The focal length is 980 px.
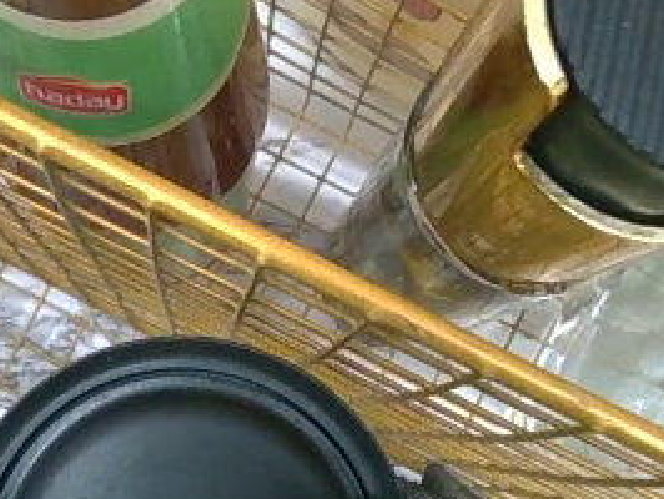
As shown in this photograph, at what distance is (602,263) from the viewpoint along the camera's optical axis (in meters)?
0.135

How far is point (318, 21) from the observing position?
0.848 ft

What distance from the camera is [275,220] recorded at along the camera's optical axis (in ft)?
1.004

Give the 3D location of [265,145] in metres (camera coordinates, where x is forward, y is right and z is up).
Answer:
(0.312, -0.021, 0.032)

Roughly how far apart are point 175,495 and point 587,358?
0.210m

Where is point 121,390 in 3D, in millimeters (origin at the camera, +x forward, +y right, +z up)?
(124, -27, -18)

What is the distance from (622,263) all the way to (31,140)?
80 millimetres

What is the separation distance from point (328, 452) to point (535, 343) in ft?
0.629

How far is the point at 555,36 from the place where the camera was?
10.1cm

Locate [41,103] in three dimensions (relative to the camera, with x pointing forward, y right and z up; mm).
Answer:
(127, -38, 19)

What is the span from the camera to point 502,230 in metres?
0.136

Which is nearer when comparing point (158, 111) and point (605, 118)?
point (605, 118)

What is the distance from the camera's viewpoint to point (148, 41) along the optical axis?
0.380 ft

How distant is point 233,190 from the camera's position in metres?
0.182

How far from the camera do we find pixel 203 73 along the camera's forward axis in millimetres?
133

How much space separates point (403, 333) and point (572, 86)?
0.098 ft

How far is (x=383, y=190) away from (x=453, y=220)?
3.5 centimetres

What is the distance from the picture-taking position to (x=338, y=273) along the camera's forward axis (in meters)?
0.103

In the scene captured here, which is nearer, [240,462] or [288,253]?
[288,253]
